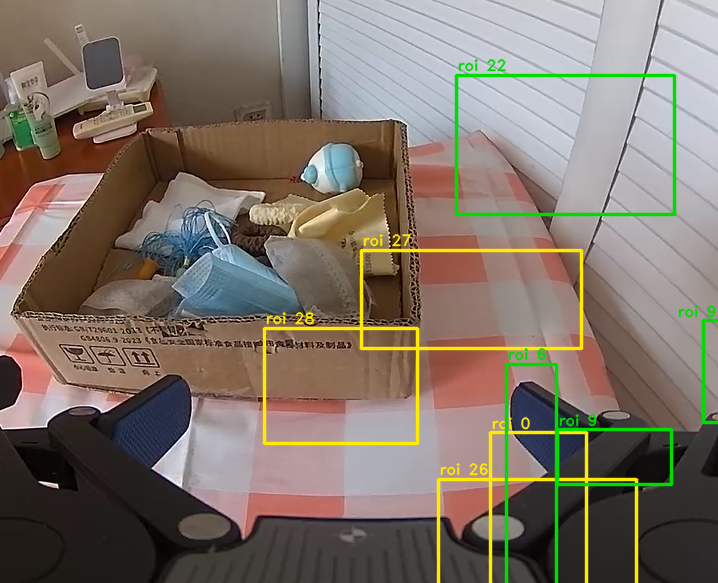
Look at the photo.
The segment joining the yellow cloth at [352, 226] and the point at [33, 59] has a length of 33.1 inches.
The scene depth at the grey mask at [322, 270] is 12.7 inches.
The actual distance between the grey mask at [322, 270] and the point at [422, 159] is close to 10.0 inches.
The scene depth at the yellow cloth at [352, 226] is 15.0 inches.
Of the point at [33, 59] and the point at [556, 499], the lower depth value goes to the point at [556, 499].
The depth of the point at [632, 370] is 15.9 inches.
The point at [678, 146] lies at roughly 11.5 inches from the camera.
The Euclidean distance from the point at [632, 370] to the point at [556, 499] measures 16.1 inches.
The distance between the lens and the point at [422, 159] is 20.5 inches.
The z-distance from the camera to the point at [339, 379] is 11.4 inches.
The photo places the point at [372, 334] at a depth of 10.2 inches.
